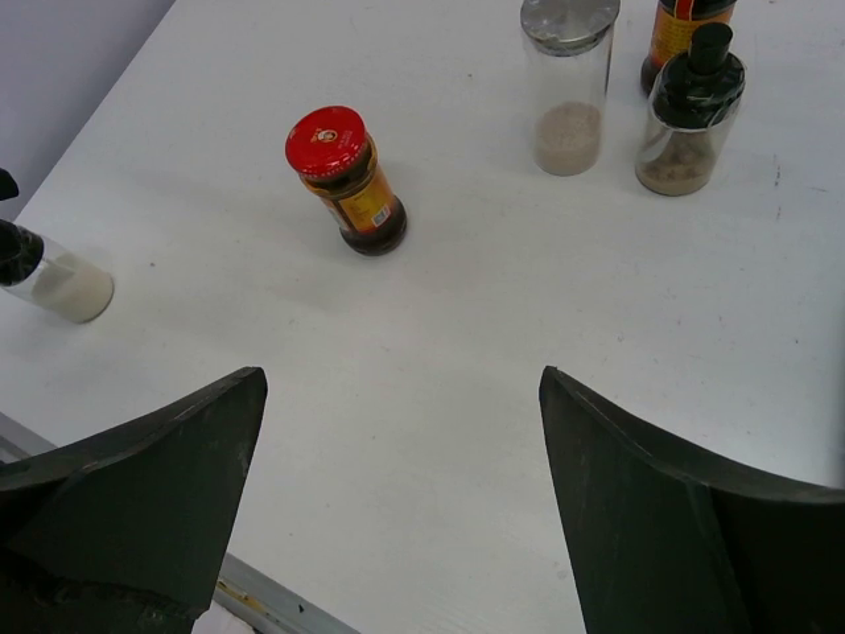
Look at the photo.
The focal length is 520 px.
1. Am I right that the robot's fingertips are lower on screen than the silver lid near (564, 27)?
Yes.
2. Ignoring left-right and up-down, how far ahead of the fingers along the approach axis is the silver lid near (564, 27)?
~30.7 cm.
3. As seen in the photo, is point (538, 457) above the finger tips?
No.
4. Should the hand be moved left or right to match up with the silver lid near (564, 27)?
Right.
